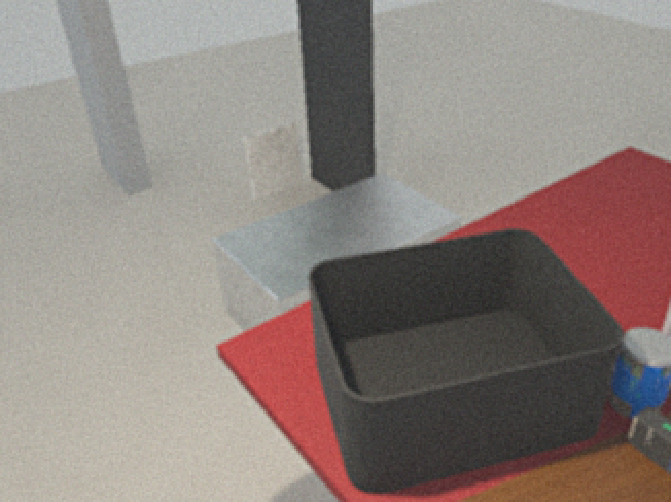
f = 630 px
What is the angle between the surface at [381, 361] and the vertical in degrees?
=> 90
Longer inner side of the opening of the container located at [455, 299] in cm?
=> 35.0
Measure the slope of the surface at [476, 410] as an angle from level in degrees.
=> 90
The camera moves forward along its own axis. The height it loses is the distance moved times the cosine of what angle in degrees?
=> 55
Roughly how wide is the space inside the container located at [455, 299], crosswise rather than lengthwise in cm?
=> 27.0
